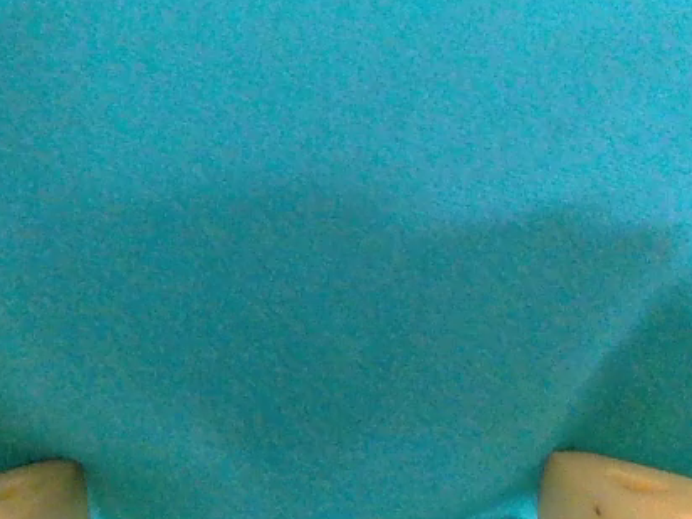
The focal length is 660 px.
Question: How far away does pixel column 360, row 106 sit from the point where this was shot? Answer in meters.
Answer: ~0.089 meters

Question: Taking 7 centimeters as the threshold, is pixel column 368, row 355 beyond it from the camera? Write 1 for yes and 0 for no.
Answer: 1

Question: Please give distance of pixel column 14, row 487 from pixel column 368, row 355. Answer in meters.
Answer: ~0.048 meters

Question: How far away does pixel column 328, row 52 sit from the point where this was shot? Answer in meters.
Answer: ~0.088 meters

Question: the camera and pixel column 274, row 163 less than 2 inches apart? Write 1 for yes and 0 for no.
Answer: 0

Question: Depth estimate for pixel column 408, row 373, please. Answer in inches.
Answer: ~3.7 inches

